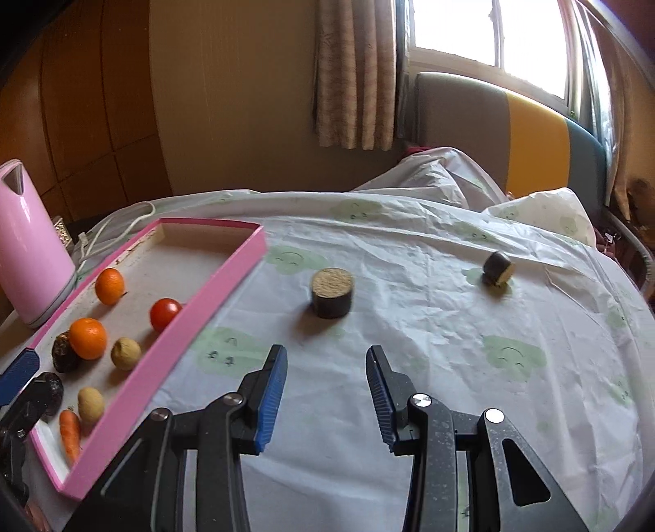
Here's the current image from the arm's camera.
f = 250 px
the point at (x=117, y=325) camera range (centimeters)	18.3
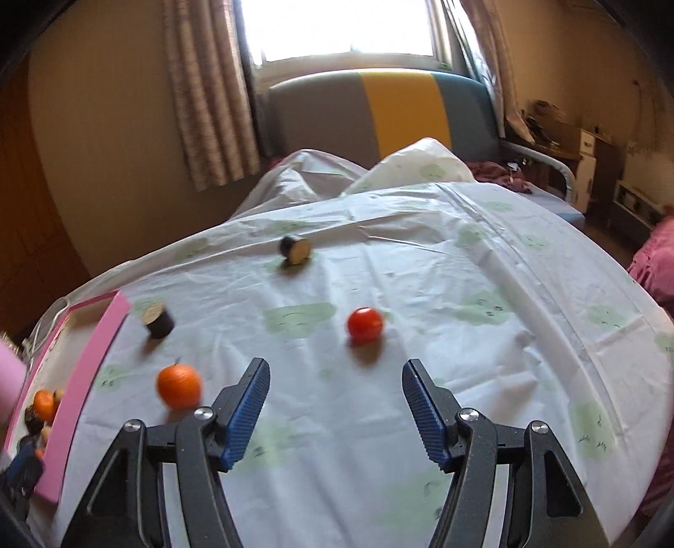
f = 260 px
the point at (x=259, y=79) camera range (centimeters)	83.1
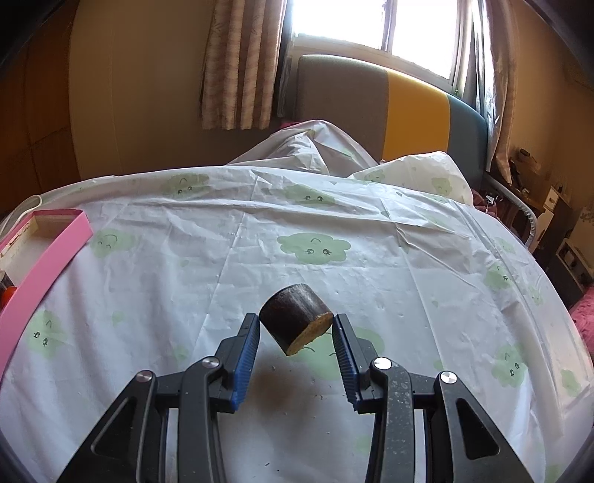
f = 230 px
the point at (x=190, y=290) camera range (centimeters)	15.7
